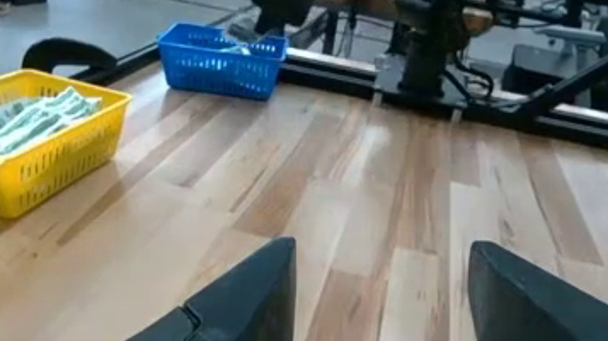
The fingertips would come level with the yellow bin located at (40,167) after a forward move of 0.282 m.
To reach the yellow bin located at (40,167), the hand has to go left.
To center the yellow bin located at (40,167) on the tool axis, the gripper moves 0.228 m left and 0.073 m down.
